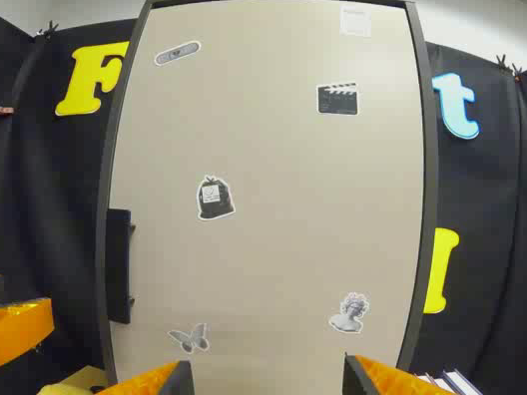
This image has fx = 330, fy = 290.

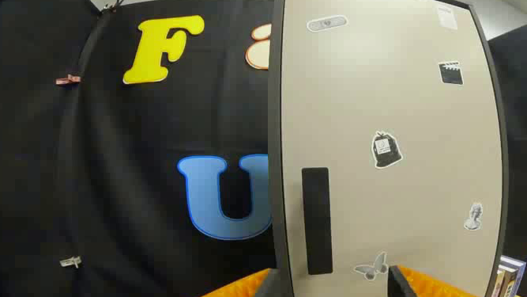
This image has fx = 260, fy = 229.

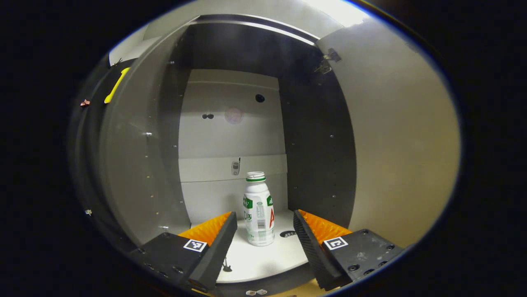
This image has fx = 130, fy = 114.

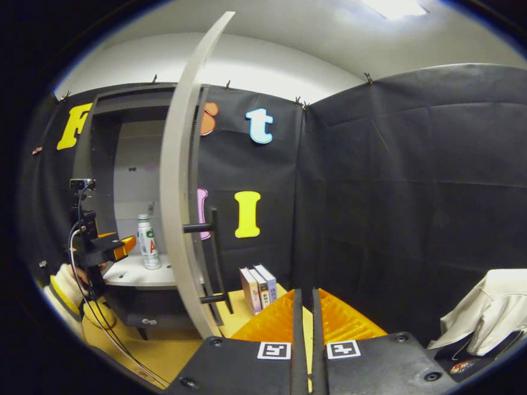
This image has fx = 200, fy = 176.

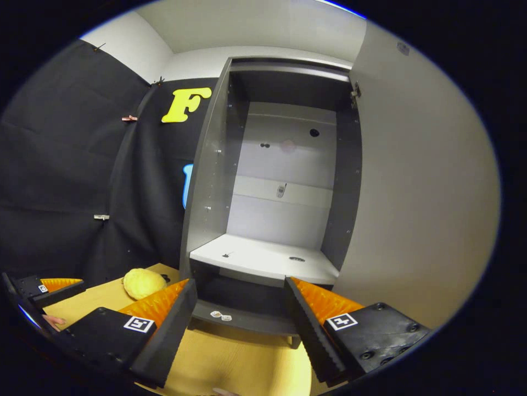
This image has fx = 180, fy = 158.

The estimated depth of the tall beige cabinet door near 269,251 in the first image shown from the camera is 0.313 m.
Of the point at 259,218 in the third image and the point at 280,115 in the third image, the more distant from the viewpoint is the point at 280,115 in the third image.
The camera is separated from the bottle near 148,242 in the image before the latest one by 0.618 m.
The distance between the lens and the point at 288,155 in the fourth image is 1.065 m.
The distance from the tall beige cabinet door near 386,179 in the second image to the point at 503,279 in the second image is 0.596 m.
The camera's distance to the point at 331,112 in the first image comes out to 0.317 m.
